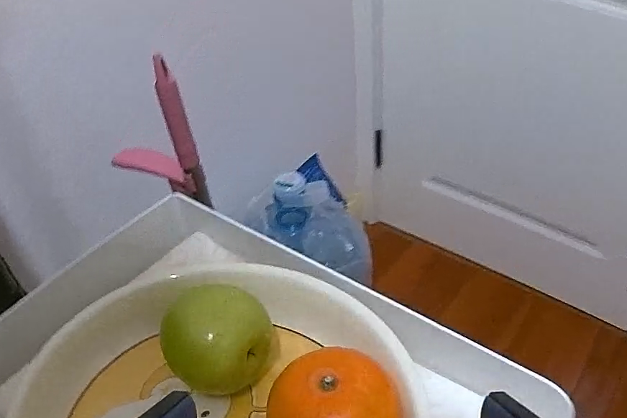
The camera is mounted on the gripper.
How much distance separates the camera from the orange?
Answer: 21.3 cm.
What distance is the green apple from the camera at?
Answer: 23.7 cm.
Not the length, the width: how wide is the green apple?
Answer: 5.4 cm.
